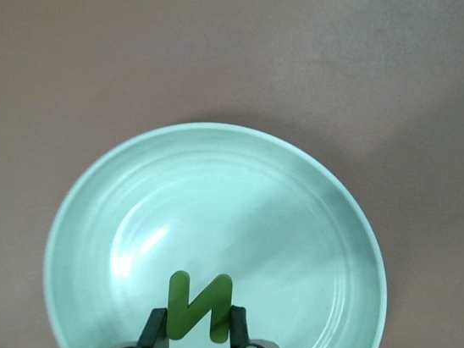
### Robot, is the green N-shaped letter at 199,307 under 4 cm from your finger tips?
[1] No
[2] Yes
[2] Yes

